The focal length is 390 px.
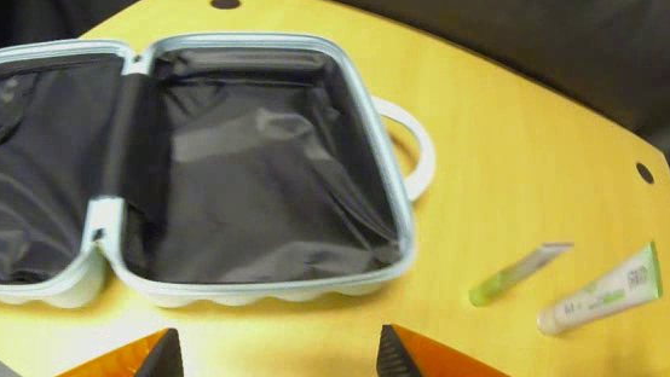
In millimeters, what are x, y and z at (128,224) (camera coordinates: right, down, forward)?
(-148, 30, 250)

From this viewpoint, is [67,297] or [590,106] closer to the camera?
[67,297]

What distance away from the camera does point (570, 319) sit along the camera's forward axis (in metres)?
0.288

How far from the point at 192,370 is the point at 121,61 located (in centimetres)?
35.8

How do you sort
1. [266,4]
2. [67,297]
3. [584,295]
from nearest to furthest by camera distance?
1. [67,297]
2. [584,295]
3. [266,4]

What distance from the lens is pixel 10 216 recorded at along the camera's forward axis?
0.247m

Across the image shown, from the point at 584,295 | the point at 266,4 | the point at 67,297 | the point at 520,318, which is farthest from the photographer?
the point at 266,4

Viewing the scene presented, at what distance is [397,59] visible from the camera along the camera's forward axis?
56.7 cm

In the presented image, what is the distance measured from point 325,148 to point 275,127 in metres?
0.059

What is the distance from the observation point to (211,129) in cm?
37.5

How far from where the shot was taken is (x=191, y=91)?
15.40 inches

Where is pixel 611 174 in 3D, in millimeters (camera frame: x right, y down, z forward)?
(477, -24, 539)

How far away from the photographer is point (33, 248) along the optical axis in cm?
23.8

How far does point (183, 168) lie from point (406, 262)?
0.220 meters

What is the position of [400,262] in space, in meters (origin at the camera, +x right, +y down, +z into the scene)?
(0.048, 0.060, 0.269)

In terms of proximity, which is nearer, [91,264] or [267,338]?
[91,264]

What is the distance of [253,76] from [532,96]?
1.590 ft

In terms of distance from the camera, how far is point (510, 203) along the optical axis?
0.438 metres

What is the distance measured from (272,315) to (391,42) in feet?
1.683

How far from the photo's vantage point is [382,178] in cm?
31.7

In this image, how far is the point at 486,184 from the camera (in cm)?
44.7

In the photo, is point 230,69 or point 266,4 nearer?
point 230,69

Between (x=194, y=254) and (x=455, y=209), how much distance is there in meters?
0.275
